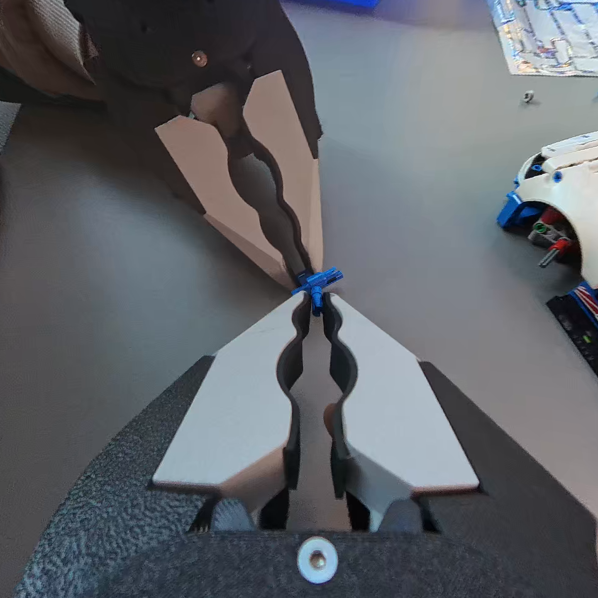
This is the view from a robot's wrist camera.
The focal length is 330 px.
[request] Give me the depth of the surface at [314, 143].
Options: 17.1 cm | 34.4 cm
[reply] 17.1 cm
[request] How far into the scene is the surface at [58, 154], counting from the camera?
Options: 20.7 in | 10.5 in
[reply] 10.5 in
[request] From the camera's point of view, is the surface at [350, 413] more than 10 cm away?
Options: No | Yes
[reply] No
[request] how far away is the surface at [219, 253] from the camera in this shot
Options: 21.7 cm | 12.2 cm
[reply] 21.7 cm
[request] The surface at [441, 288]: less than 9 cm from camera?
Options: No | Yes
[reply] No
